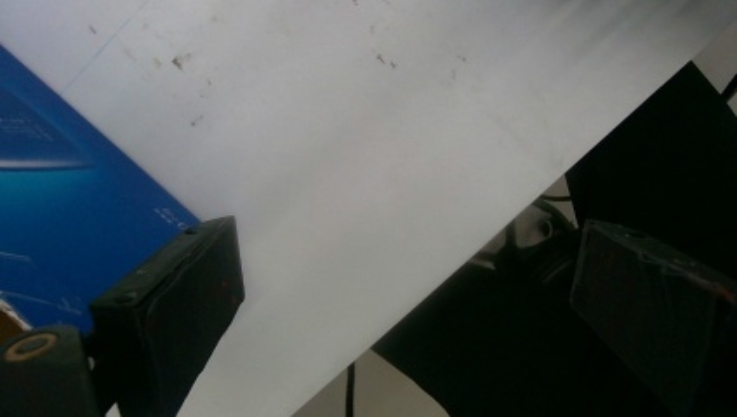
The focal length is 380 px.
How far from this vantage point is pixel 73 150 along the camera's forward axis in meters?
0.263

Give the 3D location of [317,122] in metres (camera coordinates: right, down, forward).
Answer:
(-0.043, -0.073, 0.314)

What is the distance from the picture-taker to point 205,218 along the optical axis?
0.325 metres

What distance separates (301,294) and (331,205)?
8.3 centimetres

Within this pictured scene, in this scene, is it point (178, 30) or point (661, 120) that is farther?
point (661, 120)

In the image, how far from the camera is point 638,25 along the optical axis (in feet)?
1.006

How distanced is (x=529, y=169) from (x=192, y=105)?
28.8 centimetres

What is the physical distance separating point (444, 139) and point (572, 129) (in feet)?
0.358

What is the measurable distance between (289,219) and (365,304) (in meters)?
0.101

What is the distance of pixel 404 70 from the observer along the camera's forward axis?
12.20 inches

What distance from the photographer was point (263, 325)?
337 mm

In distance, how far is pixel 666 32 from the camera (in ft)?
1.008

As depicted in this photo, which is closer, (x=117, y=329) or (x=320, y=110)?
(x=117, y=329)

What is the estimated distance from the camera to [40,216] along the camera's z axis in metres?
0.198

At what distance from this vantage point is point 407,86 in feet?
1.022

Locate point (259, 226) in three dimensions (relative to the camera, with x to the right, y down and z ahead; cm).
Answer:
(-9.4, 1.5, 32.6)
